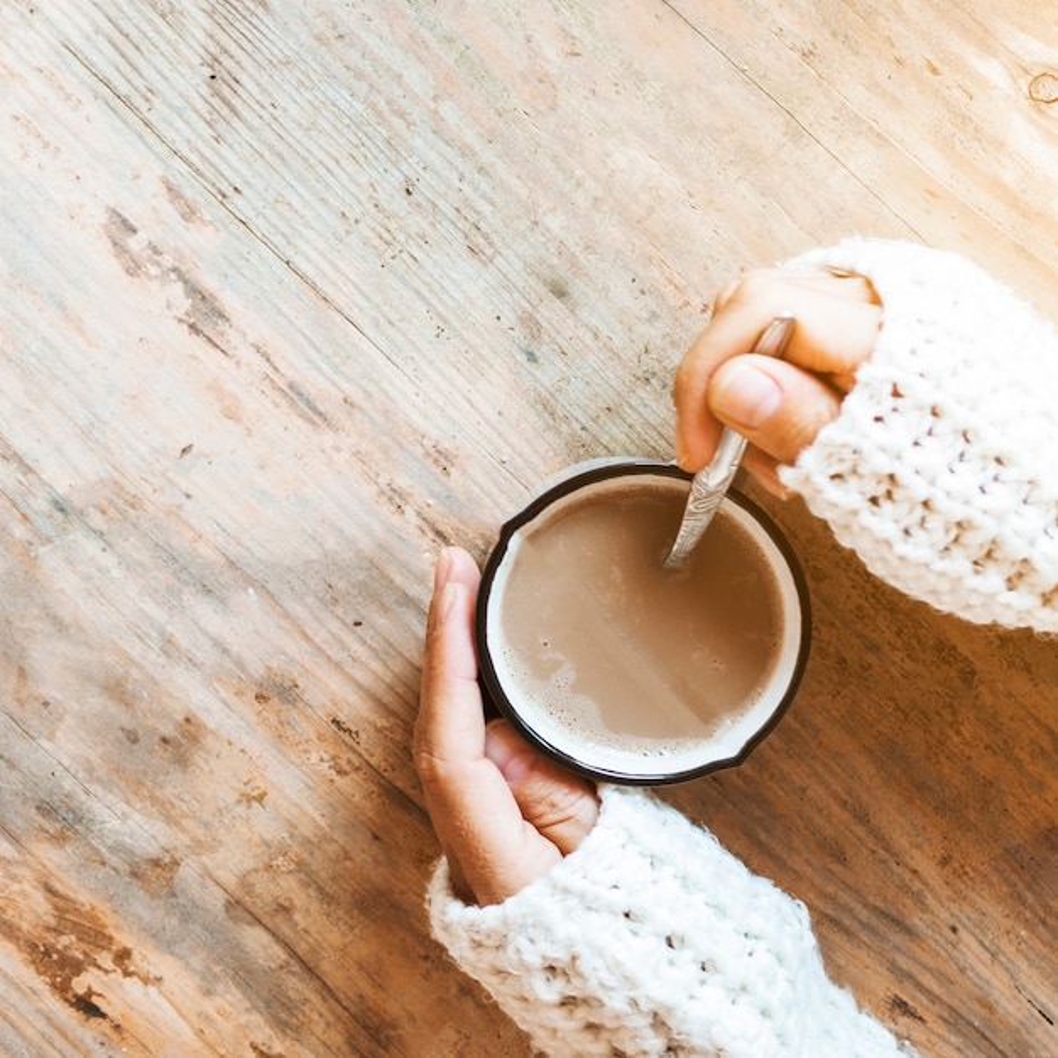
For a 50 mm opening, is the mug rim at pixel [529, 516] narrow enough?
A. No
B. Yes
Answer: A.
